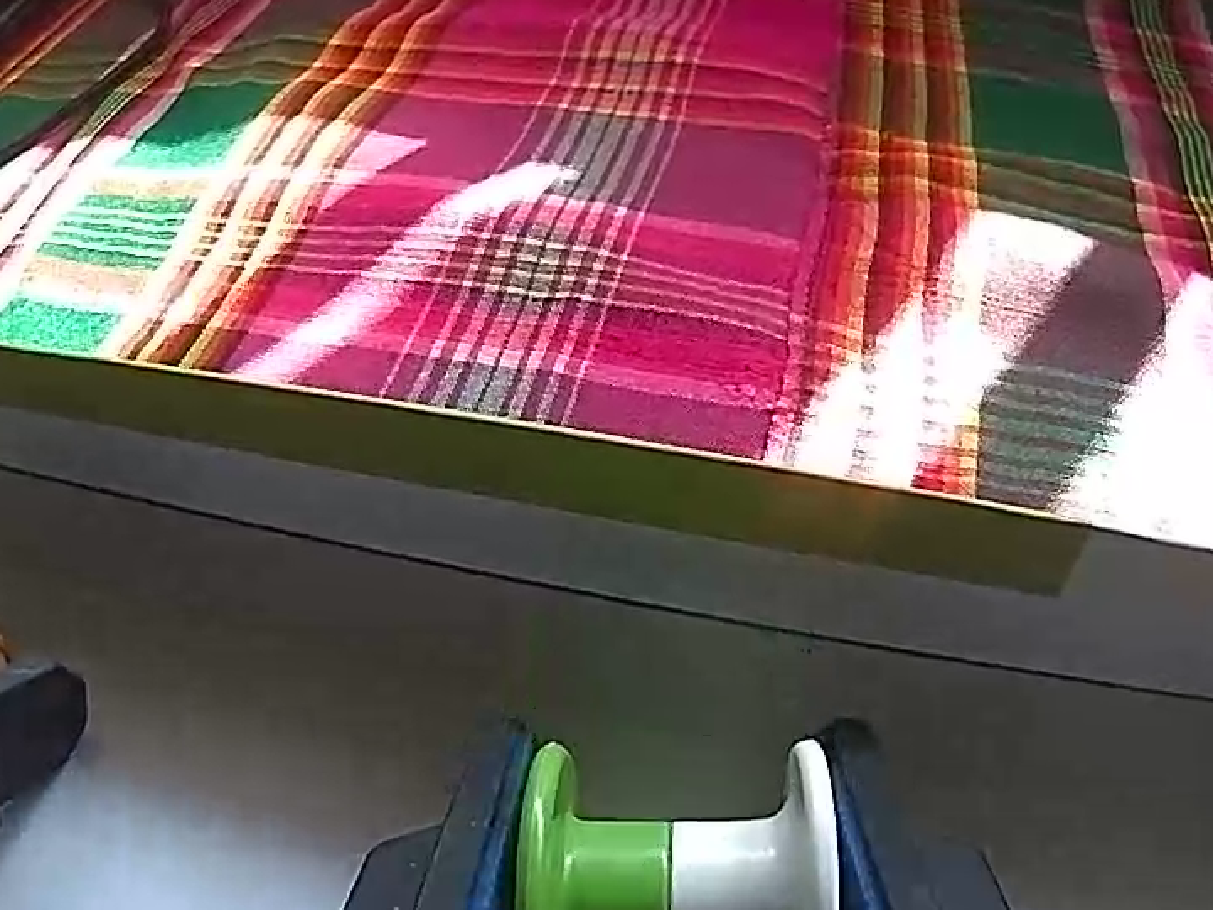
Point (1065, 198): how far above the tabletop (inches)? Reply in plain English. Its height is 0.0 inches.
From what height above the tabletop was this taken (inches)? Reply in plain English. The camera is at 5.0 inches.
